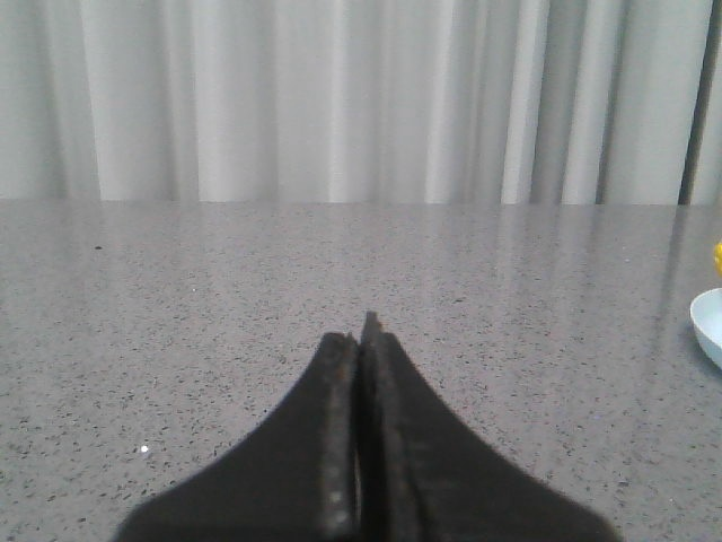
Question: Looking at this photo, what's the depth of the point at (126, 198), in metres?
Answer: 0.745 metres.

Question: What's the camera depth reading for the point at (384, 87), in metres?
Answer: 0.724 metres.

Question: Camera distance of the point at (684, 61), in metres?
Answer: 0.717 metres.

Question: I need to know if the point at (332, 426) is closer than 0.12 metres to the camera. Write 1 for yes and 0 for no.
Answer: 1

Question: Depth reading at the point at (621, 181), in metres?
Answer: 0.780 metres.

Question: If I'm looking through this camera, how far away is the point at (278, 402), in metres?
Answer: 0.296 metres.

Question: Find the depth of the point at (476, 37). (in metres)
Answer: 0.704 metres.

